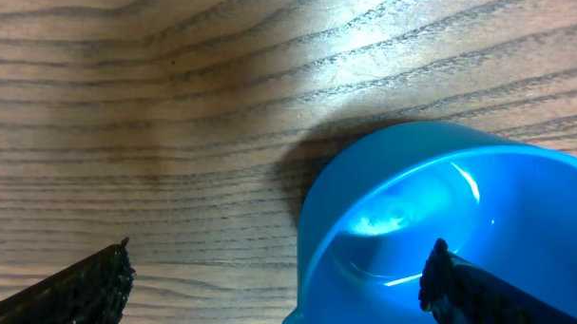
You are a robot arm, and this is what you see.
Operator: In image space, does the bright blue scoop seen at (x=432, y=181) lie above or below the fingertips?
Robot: above
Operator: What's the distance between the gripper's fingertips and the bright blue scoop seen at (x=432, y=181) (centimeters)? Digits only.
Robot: 6.4
